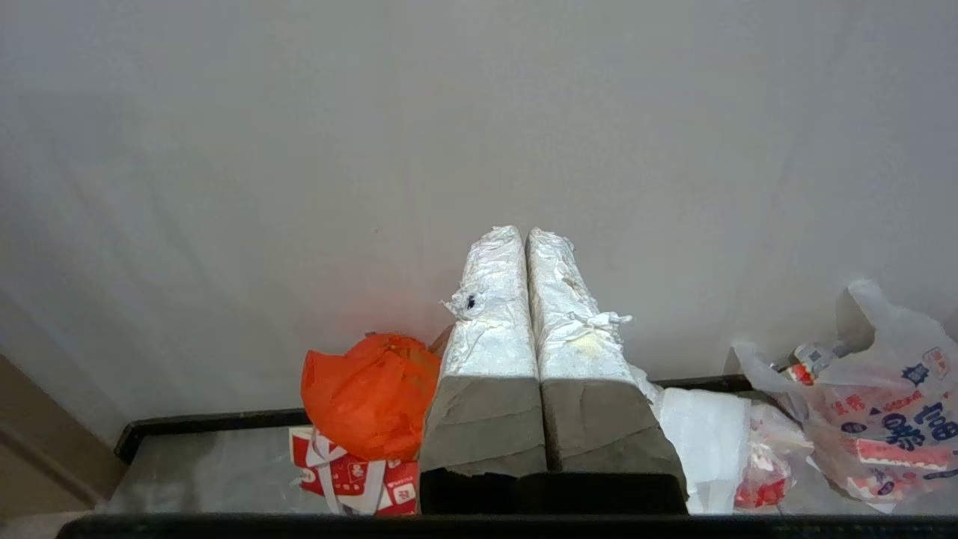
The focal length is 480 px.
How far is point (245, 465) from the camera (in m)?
0.94
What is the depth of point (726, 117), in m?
0.60
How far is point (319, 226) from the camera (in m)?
0.68
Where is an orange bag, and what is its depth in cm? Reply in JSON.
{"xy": [367, 388], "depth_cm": 69.1}
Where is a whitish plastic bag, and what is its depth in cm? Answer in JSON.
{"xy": [876, 412], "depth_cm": 74.8}
